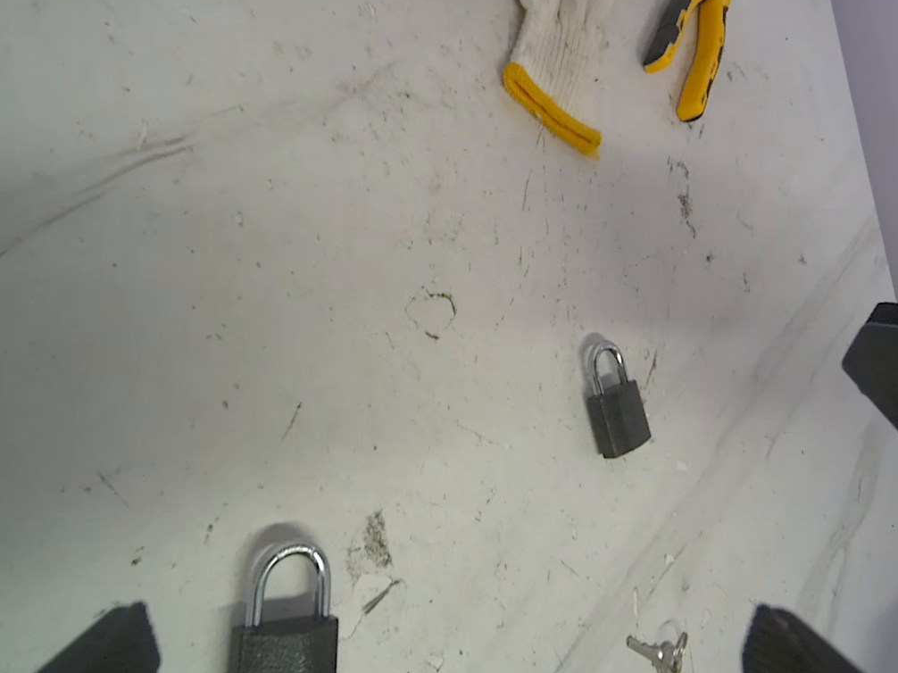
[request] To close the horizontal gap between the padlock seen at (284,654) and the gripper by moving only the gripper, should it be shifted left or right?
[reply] left
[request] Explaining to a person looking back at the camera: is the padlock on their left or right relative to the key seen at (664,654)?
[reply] right
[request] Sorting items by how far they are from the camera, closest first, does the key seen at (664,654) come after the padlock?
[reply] yes
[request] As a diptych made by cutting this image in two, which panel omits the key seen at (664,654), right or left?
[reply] left
